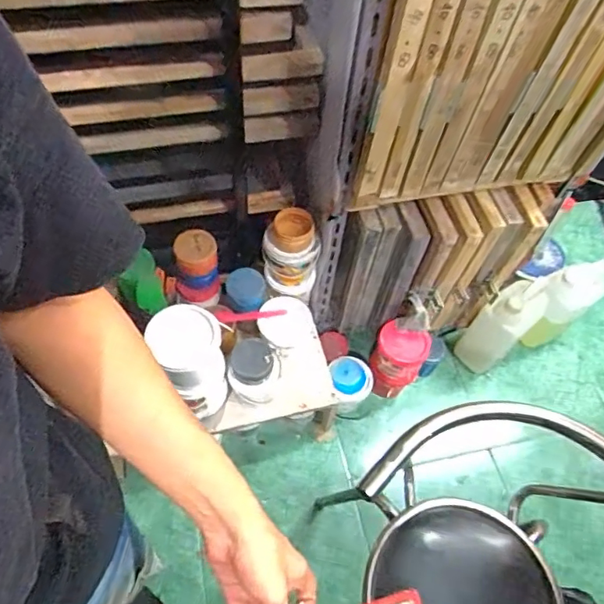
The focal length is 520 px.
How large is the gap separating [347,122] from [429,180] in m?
0.21

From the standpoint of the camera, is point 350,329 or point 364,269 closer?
point 364,269

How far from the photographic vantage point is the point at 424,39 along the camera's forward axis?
0.73 meters

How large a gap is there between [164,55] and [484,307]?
94.3 centimetres

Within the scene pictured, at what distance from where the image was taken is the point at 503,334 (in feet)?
4.51

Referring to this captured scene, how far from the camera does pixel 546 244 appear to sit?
159.2 cm

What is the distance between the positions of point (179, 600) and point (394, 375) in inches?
29.91

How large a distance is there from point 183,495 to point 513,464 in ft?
4.16

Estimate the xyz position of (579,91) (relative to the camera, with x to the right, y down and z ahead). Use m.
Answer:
(0.487, -0.369, 0.905)

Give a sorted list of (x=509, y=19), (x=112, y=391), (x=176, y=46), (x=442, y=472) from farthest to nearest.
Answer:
1. (x=442, y=472)
2. (x=176, y=46)
3. (x=509, y=19)
4. (x=112, y=391)

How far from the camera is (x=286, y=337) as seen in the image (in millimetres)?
1202

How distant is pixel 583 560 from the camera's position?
1333 millimetres

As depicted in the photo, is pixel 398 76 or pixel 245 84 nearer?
pixel 398 76

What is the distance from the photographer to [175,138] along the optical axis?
41.18 inches

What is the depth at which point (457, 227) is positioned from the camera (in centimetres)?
113.2

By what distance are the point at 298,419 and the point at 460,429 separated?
51.7 cm

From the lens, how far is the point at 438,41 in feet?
2.41

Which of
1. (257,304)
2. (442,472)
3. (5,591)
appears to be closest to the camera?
(5,591)

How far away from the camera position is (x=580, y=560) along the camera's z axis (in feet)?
4.38

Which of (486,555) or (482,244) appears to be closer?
(486,555)

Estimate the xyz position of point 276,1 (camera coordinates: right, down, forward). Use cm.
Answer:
(-4.2, -49.4, 84.7)

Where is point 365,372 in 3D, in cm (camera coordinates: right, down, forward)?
(17.3, 19.2, 139.9)

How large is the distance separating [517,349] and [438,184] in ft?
2.73
